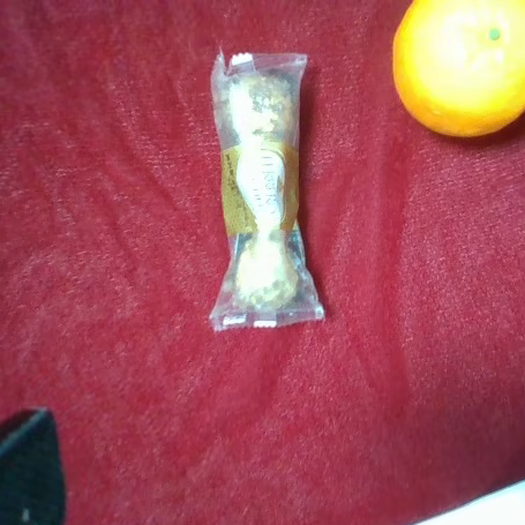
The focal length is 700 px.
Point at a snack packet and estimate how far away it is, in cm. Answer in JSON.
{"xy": [261, 190], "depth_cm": 32.8}
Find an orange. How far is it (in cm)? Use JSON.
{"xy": [474, 60], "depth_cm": 31.3}
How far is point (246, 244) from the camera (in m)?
0.34
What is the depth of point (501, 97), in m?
0.32
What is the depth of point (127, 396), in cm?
36.3
